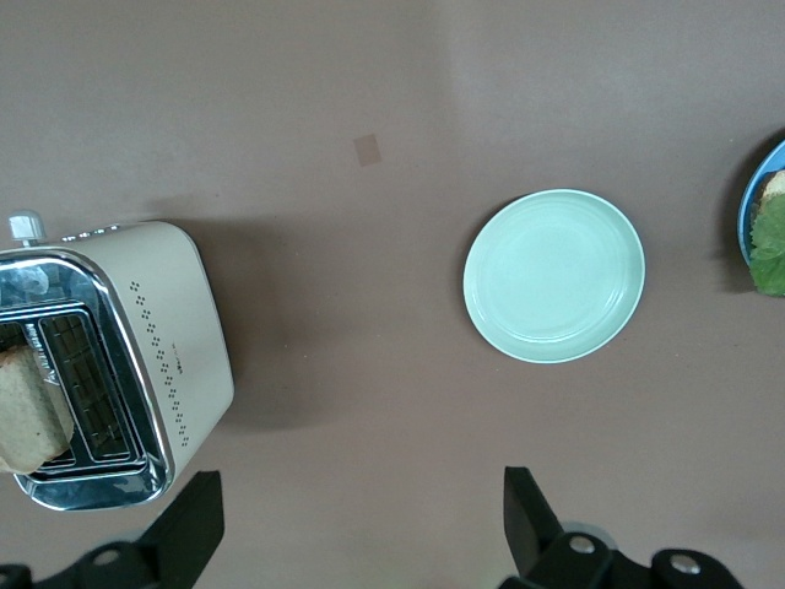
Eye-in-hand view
- If the gripper must move away from the toaster, should it shift right or left in this view?
- right
- Hit the toaster from its left side, as seen in the image: would it move toward the picture's middle?
- yes
